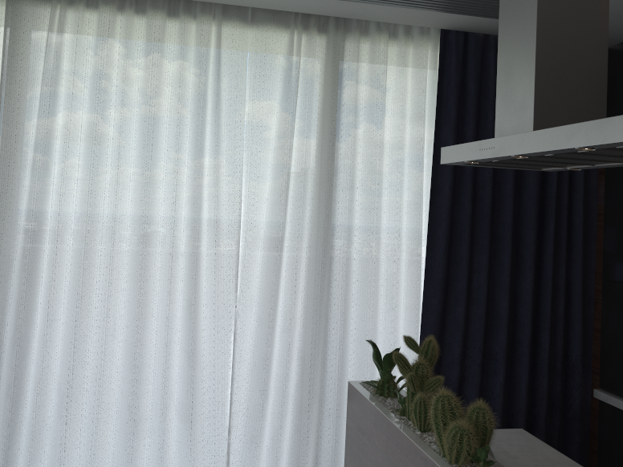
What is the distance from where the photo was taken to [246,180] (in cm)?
339

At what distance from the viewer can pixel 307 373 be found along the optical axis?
349 cm

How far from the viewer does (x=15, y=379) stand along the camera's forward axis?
10.4 ft

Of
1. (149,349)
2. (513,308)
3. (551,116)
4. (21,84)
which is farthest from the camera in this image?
(513,308)

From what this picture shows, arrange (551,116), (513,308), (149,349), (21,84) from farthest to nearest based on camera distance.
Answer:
(513,308)
(149,349)
(21,84)
(551,116)

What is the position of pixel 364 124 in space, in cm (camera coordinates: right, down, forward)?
(27, -55, 355)

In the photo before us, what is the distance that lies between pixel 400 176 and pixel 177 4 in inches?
54.1

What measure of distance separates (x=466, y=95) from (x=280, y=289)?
4.44ft

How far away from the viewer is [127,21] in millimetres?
3231

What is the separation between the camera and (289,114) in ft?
11.1

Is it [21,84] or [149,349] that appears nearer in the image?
[21,84]

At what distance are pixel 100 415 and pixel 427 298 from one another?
1619 mm

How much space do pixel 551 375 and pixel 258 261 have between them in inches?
64.5

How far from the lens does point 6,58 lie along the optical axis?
314 centimetres

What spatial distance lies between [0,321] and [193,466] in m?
1.09

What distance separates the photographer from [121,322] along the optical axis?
3343mm

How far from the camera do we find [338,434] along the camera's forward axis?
140 inches

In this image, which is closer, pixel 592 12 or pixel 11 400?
pixel 592 12

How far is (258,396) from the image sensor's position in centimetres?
343

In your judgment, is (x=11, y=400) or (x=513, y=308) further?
(x=513, y=308)

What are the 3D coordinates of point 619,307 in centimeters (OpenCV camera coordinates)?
(154, 37, 356)

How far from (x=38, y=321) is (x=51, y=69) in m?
1.13

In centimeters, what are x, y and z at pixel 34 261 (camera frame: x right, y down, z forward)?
(-122, 12, 319)
